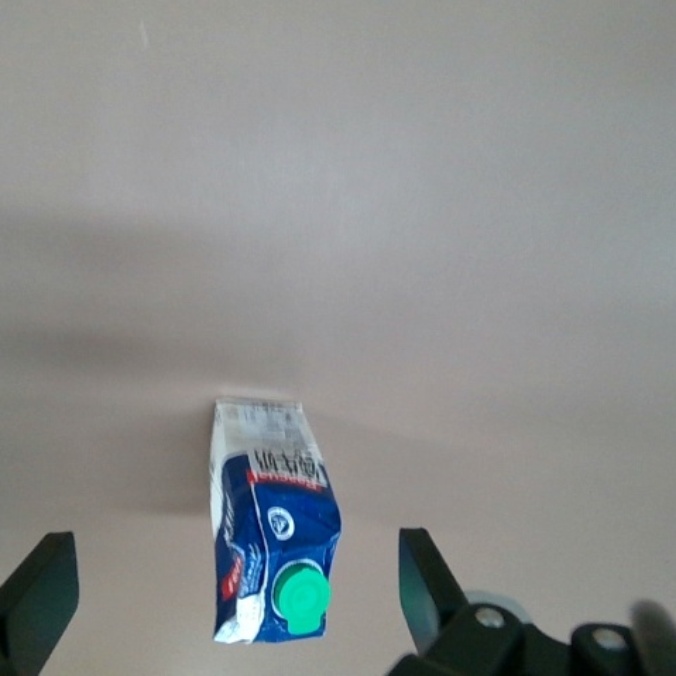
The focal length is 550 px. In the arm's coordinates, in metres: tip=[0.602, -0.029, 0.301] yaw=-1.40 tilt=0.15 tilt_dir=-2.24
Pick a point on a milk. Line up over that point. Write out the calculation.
Milk: pixel (271, 542)
Going straight down, the gripper lands at: (222, 330)
Offset right in the picture ≈ 0.021 m
Offset up in the picture ≈ -0.082 m
Picture right, in the arm's axes = (cos(yaw), sin(yaw)) = (cos(-1.40), sin(-1.40)) = (0.170, -0.985)
Picture up, in the arm's axes = (-sin(yaw), cos(yaw)) = (0.985, 0.170)
Move = offset right × picture right + offset up × picture up = 0.021 × (0.170, -0.985) + (-0.082) × (0.985, 0.170) = (-0.077, -0.035) m
Target = tip + move = (0.602, -0.029) + (-0.077, -0.035) = (0.525, -0.064) m
Length of the move = √((-0.077)² + (-0.035)²) = 0.085 m
Lined up before the move (within 0.02 m)? 0.085 ≥ 0.02, so no
